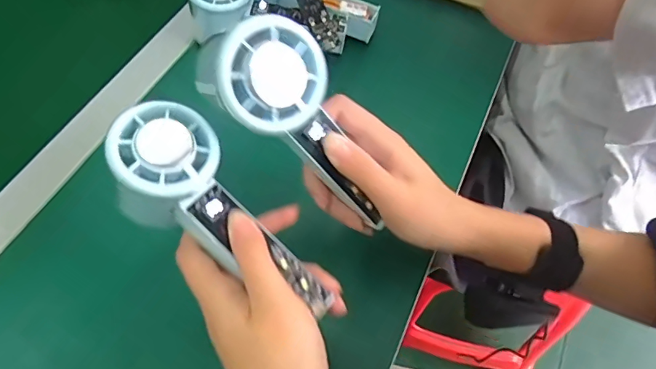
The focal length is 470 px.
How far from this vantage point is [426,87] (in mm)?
510

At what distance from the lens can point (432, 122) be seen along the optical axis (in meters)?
0.522

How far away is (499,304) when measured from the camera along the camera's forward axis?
35.5 centimetres

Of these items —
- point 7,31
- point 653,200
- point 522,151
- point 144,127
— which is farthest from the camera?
point 7,31

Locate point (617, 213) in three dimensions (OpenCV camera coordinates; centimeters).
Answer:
(28.3, 2.8, 46.2)

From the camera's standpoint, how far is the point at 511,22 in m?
0.286

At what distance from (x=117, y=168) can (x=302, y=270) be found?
112 mm

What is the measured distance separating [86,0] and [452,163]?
0.881 m

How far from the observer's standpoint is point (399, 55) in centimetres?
49.8

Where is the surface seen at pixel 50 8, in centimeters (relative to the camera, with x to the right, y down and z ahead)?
(-57.3, -36.4, 97.8)

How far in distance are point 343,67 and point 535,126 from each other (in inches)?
8.74

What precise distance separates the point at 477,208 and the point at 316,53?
157mm

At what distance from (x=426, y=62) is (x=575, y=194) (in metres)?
0.205

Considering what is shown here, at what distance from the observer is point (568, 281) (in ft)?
1.122

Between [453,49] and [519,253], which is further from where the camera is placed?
[453,49]

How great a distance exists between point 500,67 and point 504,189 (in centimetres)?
13.5

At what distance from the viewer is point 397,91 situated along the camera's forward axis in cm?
51.4

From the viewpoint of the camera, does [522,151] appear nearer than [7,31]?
Yes

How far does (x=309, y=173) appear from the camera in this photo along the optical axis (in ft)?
1.001

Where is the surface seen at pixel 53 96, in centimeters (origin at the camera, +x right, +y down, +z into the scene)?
(-62.5, -20.1, 108.0)

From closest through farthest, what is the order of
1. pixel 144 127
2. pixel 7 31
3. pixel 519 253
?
pixel 144 127 → pixel 519 253 → pixel 7 31

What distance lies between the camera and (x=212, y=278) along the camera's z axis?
0.264 metres
